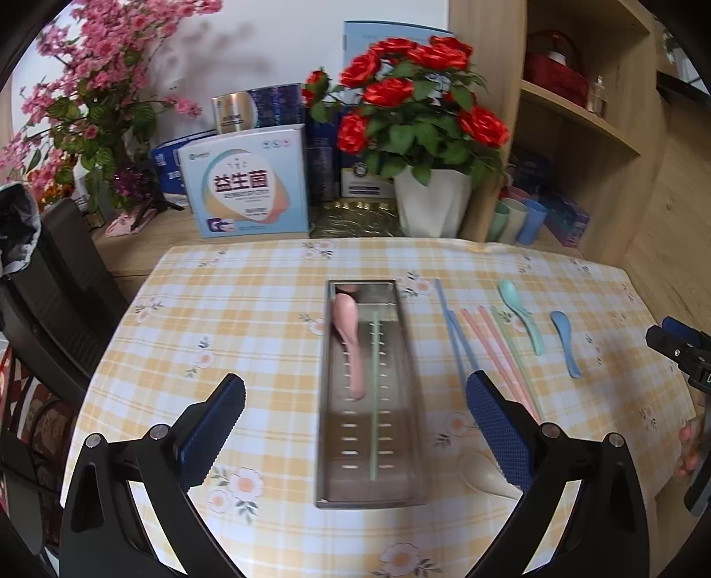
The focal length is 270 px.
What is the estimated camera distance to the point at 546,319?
0.39 m

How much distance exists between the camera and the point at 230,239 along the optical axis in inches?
23.03

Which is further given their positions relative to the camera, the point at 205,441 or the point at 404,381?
the point at 404,381

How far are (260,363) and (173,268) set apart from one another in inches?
12.43

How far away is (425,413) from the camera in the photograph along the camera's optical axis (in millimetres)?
284

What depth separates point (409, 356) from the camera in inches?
12.18

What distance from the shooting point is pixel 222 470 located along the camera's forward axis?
0.740ft

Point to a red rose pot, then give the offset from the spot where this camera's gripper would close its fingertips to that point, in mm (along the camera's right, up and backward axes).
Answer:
[431, 205], offset (144, 201, -340)

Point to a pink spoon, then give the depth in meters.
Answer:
(349,343), 0.333 meters

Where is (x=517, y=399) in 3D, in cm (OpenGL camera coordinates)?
(21.0, -13.3, -28.8)

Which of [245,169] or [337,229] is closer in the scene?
[245,169]

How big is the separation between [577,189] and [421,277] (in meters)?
0.64

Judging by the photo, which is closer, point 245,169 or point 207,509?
point 207,509

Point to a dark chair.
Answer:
(58, 285)

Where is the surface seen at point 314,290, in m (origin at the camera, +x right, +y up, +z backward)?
(-0.061, 0.008, -0.427)

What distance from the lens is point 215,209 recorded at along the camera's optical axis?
54.5 centimetres

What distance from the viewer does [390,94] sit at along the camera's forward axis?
0.28 m

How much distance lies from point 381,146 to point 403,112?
0.07 metres

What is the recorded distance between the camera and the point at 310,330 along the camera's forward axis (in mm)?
371

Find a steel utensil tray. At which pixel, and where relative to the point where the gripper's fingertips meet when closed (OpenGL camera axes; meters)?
[402, 387], offset (0.058, -0.073, -0.176)

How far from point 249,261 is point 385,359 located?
12.15 inches
